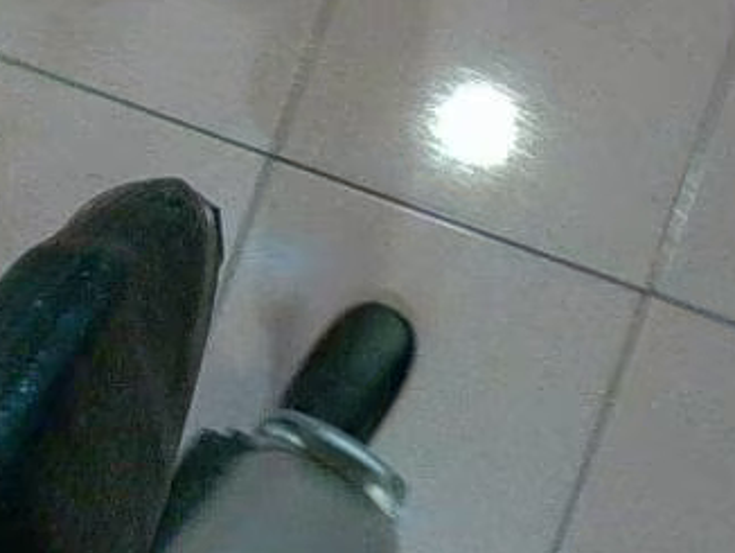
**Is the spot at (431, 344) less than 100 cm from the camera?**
Yes

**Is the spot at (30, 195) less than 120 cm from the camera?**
Yes

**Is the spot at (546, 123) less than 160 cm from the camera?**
Yes

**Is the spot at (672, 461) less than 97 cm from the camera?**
Yes

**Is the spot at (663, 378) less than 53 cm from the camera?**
No

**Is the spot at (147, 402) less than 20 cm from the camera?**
Yes

